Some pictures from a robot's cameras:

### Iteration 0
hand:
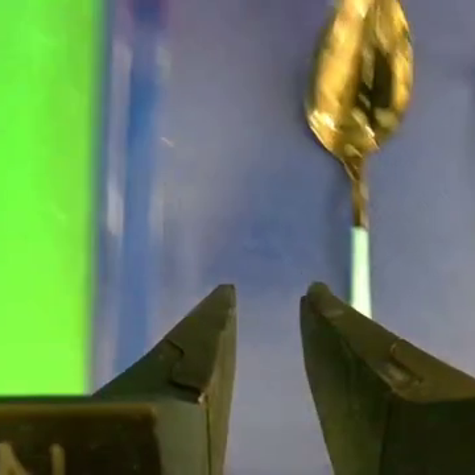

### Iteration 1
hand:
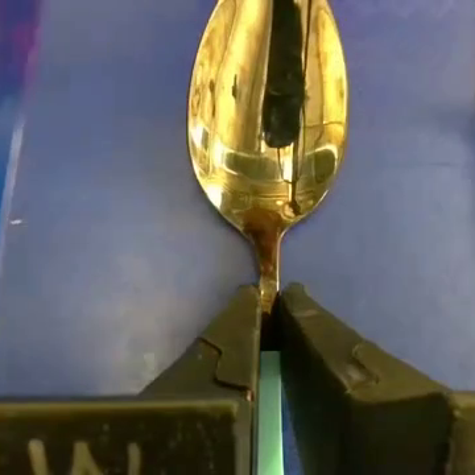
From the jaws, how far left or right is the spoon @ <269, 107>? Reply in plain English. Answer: Just about 0.2 centimetres to the left.
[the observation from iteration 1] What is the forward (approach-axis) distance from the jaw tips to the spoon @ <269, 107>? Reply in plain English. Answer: 1.6 centimetres forward.
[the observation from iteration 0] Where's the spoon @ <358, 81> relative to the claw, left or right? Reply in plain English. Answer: Right!
